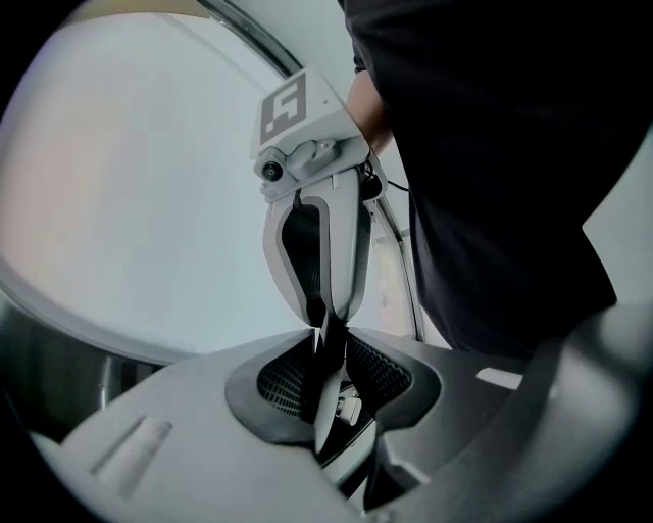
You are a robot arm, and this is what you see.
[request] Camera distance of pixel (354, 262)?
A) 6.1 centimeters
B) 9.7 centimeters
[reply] B
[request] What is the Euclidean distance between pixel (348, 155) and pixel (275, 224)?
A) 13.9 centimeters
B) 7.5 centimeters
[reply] B
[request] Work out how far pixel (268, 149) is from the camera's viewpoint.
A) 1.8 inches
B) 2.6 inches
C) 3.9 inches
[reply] C
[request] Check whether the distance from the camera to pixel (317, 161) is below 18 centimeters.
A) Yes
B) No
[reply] A
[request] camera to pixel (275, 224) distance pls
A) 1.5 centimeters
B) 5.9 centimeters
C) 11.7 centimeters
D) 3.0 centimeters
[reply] C
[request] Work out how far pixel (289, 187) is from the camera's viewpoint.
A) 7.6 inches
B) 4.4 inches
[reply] B
